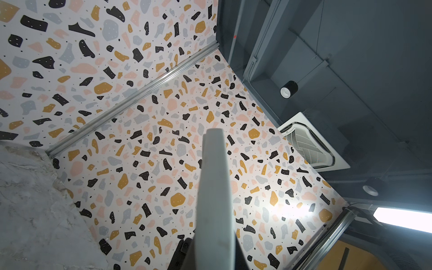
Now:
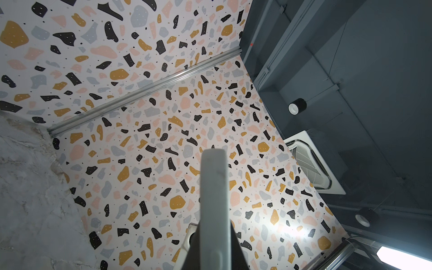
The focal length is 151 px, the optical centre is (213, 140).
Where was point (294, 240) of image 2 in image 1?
[295, 217]
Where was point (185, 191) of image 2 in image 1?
[184, 187]
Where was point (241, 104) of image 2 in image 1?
[227, 96]
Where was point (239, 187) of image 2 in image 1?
[236, 176]
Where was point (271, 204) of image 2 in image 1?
[268, 187]
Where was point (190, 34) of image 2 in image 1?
[164, 37]
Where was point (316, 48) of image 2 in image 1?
[299, 28]
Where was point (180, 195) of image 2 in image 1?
[179, 192]
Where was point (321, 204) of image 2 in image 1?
[318, 178]
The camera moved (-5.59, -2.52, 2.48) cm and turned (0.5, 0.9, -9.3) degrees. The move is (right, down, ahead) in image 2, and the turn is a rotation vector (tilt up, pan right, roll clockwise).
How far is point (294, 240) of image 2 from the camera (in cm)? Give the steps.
In image 1: (295, 217)
Lens distortion: small, but non-square pixels can throw off triangulation
Estimated depth ≈ 71.8 cm
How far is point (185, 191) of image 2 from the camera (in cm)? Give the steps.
In image 1: (184, 187)
Lens distortion: small
With the camera's turn undone = (184, 187) rotated by (-0.5, -0.9, 9.3) degrees = (174, 183)
Shift in x = 174 - 185 = -11 px
Pixels from centre = 174 - 213 = -39 px
Depth = (focal length * move right - pixels from centre * move ahead) / shift = (151 * (-5.59) - (-39) * 2.48) / (-11) = (-844.09 - (-96.72)) / (-11) = -747.37 / (-11) = 67.9 cm
